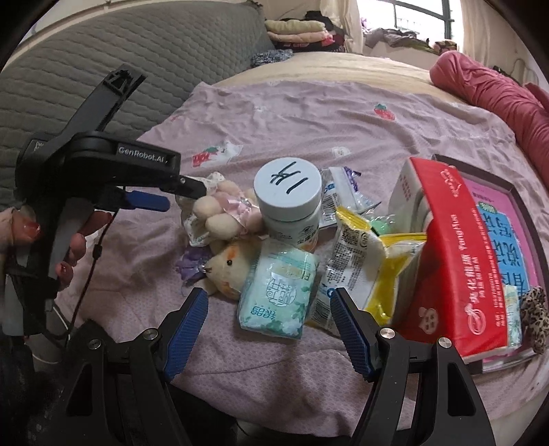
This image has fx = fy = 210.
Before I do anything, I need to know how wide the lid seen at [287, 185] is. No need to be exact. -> ~2 inches
